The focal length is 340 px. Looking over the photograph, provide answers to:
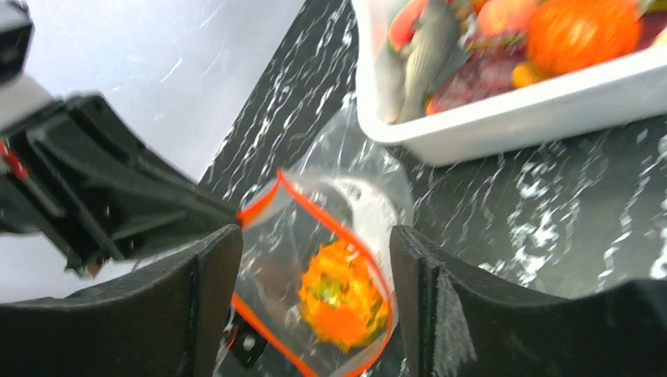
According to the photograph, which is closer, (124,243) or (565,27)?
(124,243)

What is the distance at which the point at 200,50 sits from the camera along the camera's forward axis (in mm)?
668

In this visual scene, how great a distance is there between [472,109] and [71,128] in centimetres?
29.5

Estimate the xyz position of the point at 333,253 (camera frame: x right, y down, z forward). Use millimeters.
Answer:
(0, 59, 329)

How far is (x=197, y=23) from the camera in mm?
644

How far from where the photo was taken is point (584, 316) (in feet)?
0.139

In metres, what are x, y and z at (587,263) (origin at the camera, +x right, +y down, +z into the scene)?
(0.257, 0.072, 0.341)

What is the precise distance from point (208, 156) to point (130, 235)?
0.547 metres

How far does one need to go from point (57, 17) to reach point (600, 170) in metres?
0.761

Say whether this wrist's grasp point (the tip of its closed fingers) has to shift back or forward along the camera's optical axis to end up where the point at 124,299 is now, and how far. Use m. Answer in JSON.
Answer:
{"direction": "back", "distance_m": 0.084}

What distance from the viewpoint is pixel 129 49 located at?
0.589 metres

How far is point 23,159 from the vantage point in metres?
0.173

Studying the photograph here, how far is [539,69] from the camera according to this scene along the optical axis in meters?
0.314

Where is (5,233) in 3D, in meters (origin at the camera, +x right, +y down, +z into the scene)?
(-0.211, 0.027, 0.217)

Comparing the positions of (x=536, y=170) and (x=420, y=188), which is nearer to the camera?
(x=536, y=170)

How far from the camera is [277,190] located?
8.97 inches

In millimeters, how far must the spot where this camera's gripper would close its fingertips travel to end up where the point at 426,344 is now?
69

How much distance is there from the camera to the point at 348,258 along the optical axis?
323 millimetres

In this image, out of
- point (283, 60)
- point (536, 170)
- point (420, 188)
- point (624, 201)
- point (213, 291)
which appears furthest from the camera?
point (283, 60)

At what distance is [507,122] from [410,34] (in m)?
0.201

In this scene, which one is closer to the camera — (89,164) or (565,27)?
(89,164)

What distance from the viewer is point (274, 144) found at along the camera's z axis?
2.113ft

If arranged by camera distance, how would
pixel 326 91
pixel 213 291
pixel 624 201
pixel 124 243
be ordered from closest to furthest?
pixel 213 291
pixel 124 243
pixel 624 201
pixel 326 91

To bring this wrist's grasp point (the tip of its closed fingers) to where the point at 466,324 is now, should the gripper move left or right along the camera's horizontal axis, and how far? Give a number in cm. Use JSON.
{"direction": "right", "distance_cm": 3.5}

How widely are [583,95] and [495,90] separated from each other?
0.092 m

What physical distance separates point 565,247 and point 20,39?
46.5 centimetres

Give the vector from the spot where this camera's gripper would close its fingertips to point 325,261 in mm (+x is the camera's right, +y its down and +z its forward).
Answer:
(0, 50, 180)
